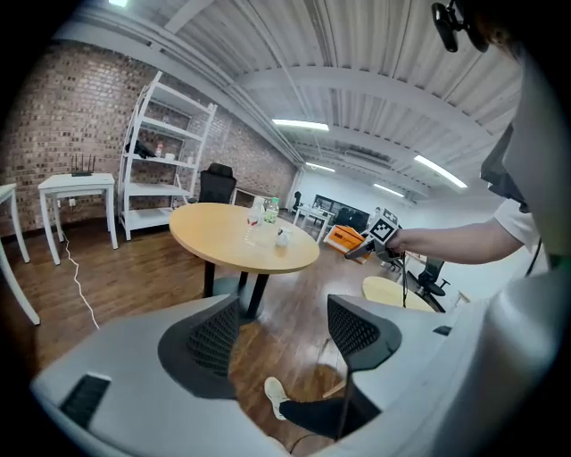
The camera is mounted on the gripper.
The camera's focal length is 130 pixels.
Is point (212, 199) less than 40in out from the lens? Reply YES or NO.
NO

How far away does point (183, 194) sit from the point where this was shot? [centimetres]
I'd say 166.3cm.

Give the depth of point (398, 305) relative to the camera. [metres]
It's roughly 0.492m from the lens.

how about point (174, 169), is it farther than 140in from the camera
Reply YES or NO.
NO

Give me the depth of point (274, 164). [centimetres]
Roughly 460.9cm.

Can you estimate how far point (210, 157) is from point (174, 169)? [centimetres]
Roughly 78.8cm in a straight line.

